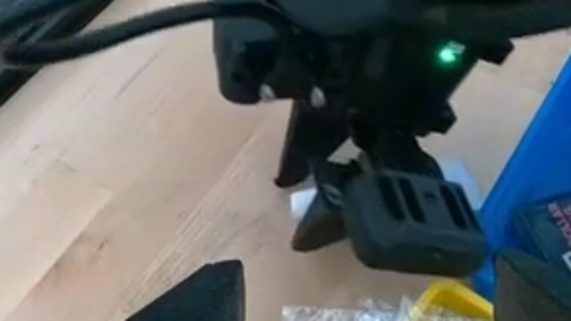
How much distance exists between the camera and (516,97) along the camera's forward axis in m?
0.384

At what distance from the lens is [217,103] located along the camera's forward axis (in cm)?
40.5

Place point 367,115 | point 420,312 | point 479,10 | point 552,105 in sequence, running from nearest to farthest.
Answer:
point 479,10 < point 420,312 < point 367,115 < point 552,105

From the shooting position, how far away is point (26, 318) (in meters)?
0.339

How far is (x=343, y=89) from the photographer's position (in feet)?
0.809

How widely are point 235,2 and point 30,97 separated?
24.6 cm

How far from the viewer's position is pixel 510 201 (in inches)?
12.14

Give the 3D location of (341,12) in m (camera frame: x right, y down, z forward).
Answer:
(0.017, -0.044, 0.188)

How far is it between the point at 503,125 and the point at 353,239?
0.174m

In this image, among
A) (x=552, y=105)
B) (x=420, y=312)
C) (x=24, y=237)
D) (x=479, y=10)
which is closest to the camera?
(x=479, y=10)

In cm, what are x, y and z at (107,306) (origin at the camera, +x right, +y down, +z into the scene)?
(-9.3, 7.7, 33.8)

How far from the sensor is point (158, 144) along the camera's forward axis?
392 mm

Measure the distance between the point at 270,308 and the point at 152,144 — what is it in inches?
5.12

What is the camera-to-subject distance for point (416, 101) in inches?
10.39

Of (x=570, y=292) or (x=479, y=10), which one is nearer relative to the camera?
(x=570, y=292)

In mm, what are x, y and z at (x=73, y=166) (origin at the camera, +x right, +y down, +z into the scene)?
(-128, 4, 389)

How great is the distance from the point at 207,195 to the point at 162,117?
6.7 cm

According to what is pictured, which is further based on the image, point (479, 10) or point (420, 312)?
point (420, 312)

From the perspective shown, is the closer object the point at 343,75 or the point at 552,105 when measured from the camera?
the point at 343,75

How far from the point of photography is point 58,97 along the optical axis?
0.422 meters

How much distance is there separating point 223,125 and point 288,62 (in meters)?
0.158

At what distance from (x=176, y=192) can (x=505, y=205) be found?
18.3 centimetres

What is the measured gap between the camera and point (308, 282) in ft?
1.092
